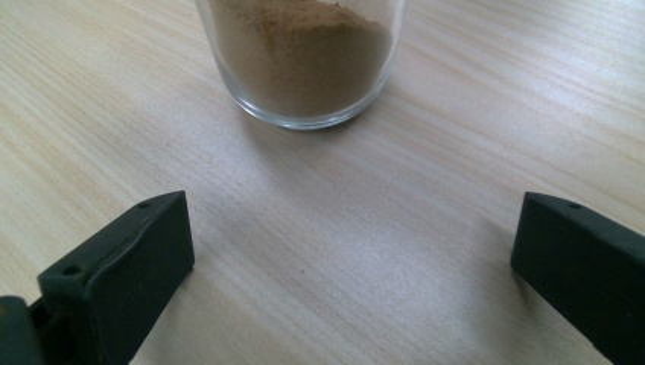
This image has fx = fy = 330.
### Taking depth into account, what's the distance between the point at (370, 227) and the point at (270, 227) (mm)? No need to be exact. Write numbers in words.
forty millimetres

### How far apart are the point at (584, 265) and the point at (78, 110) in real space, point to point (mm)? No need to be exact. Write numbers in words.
two hundred two millimetres

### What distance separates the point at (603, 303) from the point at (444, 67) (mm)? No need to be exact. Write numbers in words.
one hundred thirty-six millimetres

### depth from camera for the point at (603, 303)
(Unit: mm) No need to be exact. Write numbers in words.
sixty-nine millimetres

